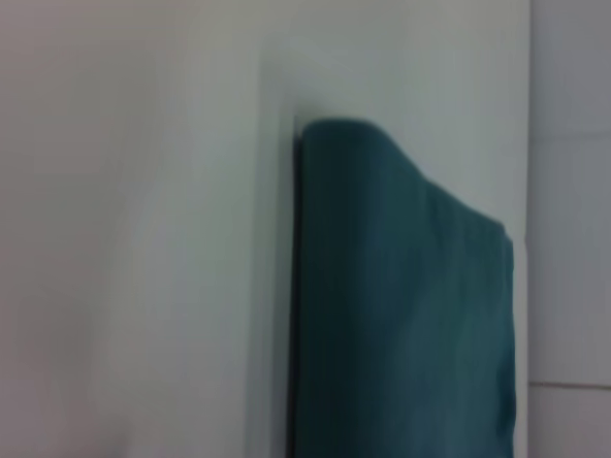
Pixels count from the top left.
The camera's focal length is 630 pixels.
Input: For this image, determine the depth of pixel [249, 63].
Output: It's roughly 0.246 m from the lens.
Input: Find the real distance, not the image one, between pixel [223, 439] and pixel [249, 63].
Output: Somewhere around 0.140 m.
Input: Camera distance of pixel [581, 455]?
Output: 0.828 m.
Input: Please tell me the depth of pixel [554, 455] as seen from the camera.
Output: It's 0.842 m away.
